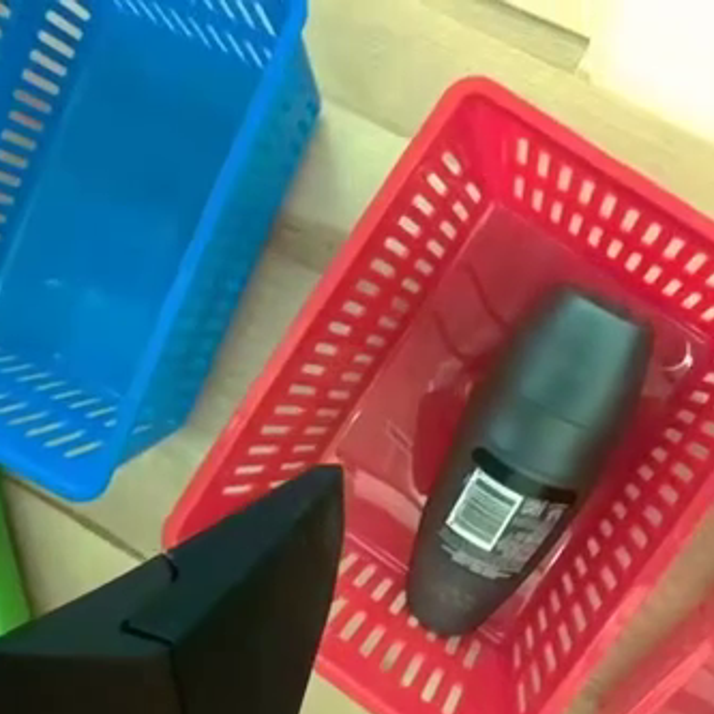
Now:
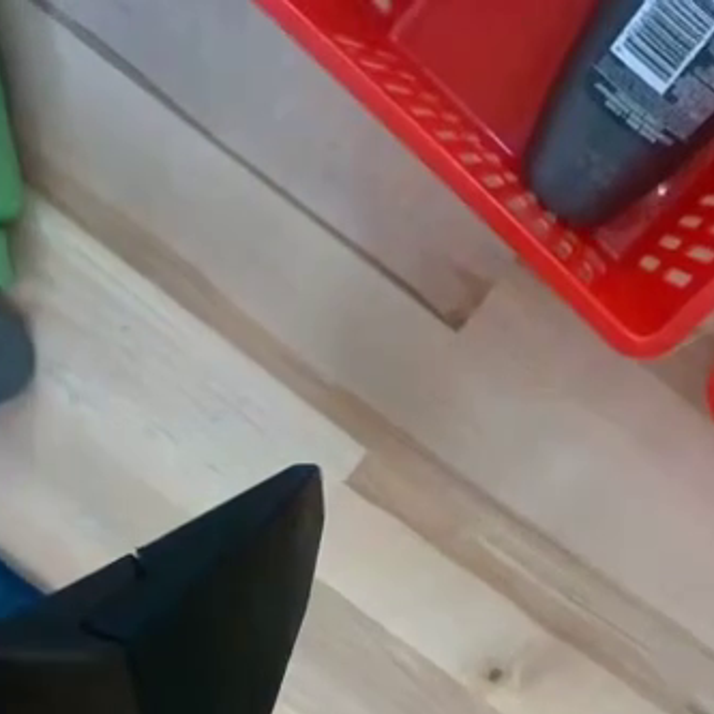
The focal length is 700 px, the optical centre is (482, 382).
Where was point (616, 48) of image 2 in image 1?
[450, 523]
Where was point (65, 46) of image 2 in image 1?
[65, 530]
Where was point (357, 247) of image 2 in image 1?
hidden
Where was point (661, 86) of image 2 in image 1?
[487, 546]
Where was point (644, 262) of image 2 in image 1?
[516, 651]
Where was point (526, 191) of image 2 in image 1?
[411, 615]
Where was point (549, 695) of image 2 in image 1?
out of view
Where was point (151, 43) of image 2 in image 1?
[125, 518]
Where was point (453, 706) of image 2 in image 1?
out of view
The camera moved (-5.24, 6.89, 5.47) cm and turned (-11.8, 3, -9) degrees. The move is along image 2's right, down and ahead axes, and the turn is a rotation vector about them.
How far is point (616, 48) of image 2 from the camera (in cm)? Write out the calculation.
Same point in image 1: (450, 523)
Lens distortion: small
Without the rotation = (450, 523) rotated by (11.8, -3, 9) degrees = (404, 368)
Shift in y = 368 - 48 = 320 px
Pixels from centre = 368 - 382 = -14 px
Depth = (focal length · move down - pixels from centre · move ahead) / shift = (700 · 6.89 - (-14) · 5.47) / 320 = (4823 - (-76.58)) / 320 = 4899.58 / 320 = 15.3 cm
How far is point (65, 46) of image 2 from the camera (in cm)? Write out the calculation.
Same point in image 1: (65, 530)
Lens distortion: small
Without the rotation = (65, 530) rotated by (11.8, -3, 9) degrees = (12, 316)
Shift in y = 316 - 46 = 270 px
Pixels from centre = 316 - 382 = -66 px
Depth = (focal length · move down - pixels from centre · move ahead) / shift = (700 · 6.89 - (-66) · 5.47) / 270 = (4823 - (-361.02)) / 270 = 5184.02 / 270 = 19.2 cm
